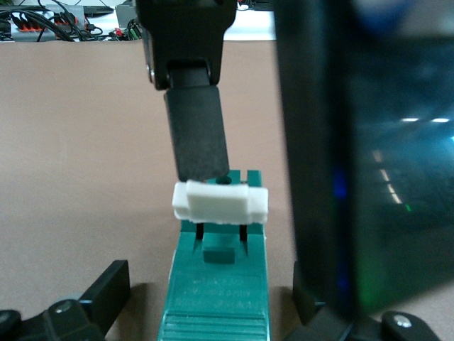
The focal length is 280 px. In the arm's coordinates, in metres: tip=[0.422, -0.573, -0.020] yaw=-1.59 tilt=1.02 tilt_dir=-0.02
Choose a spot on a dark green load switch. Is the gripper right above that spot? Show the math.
Dark green load switch: pixel (216, 283)
Where the gripper would land: (211, 277)
Gap right in the picture ≈ 0.006 m
Gap up in the picture ≈ -0.028 m
Picture right, in the arm's axes = (cos(yaw), sin(yaw)) = (cos(-1.59), sin(-1.59)) = (-0.019, -1.000)
Picture up, in the arm's axes = (-sin(yaw), cos(yaw)) = (1.000, -0.019)
Move = gap right × picture right + gap up × picture up = 0.006 × (-0.019, -1.000) + (-0.028) × (1.000, -0.019) = (-0.028, -0.005) m
Goal = tip + move = (0.422, -0.573) + (-0.028, -0.005) = (0.394, -0.578) m
Length of the move = √((-0.028)² + (-0.005)²) = 0.028 m
Lined up (within 0.02 m)? 0.028 ≥ 0.02, so no
